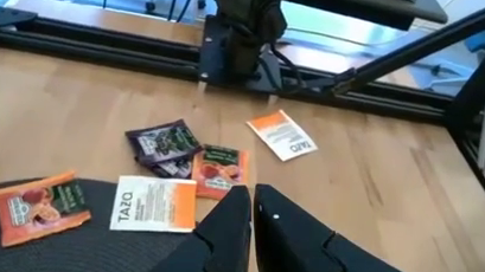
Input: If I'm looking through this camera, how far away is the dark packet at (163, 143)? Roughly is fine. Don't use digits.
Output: Forty-six centimetres
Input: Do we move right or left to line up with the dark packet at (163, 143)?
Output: Left
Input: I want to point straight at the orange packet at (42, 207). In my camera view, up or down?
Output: Down
